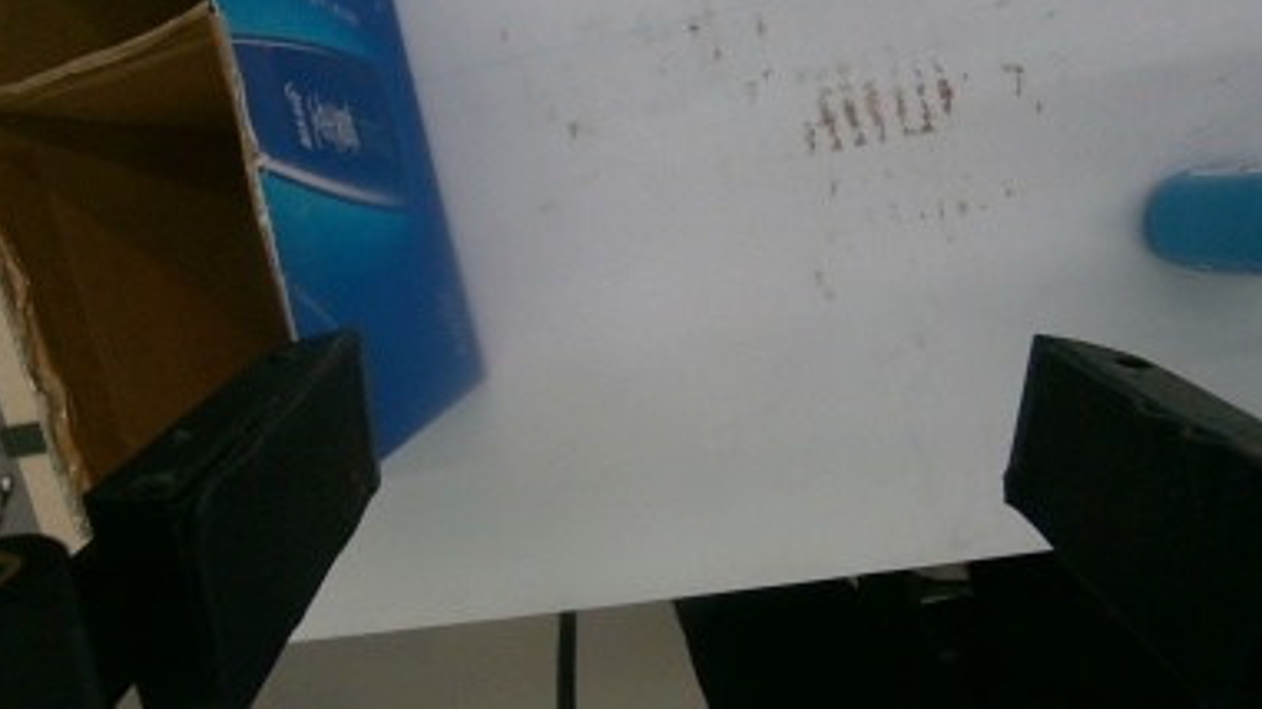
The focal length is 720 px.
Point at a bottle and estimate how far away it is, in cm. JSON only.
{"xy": [1233, 220], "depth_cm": 28.5}
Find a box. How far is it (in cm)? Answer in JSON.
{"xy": [127, 213], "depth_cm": 28.4}
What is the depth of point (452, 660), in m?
1.230
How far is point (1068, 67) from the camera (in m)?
0.338
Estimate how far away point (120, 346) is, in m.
0.267
